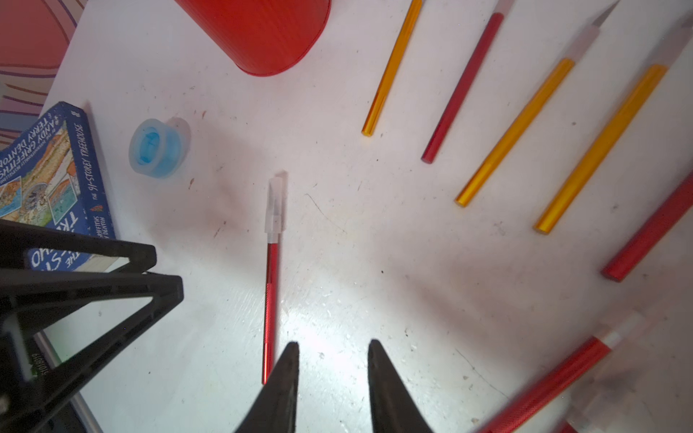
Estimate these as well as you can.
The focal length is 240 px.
Question: Scanning the photo from top to bottom, do you reach the book located at (51, 185) before the red cup located at (265, 33)?
Answer: no

Question: If the book located at (51, 185) were slid straight toward the red cup located at (265, 33), would it move left or right across the image?
Answer: right

Question: To approach the book located at (51, 185) from the side away from the red cup located at (265, 33), do I come in from the left or right, in the camera view?
Answer: left

